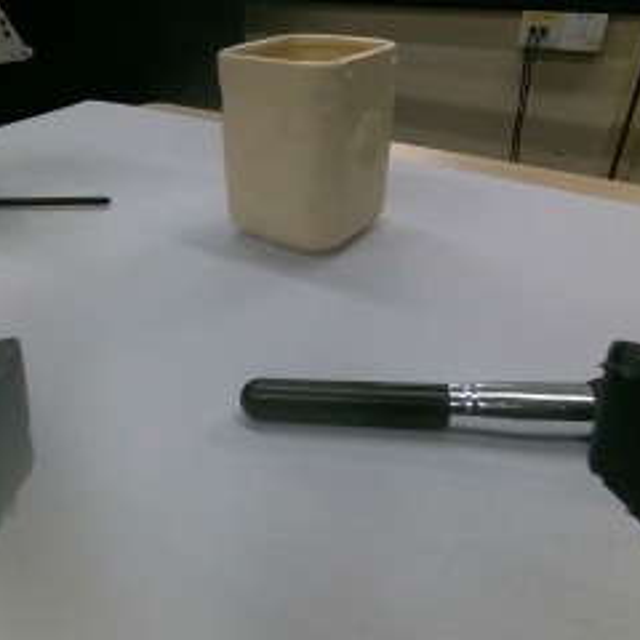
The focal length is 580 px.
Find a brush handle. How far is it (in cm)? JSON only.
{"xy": [345, 404], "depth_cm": 22.0}
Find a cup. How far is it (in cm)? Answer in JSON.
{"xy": [308, 142], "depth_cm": 30.2}
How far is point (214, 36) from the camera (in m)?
1.33
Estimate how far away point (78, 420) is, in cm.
23.7
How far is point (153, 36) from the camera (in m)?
1.18
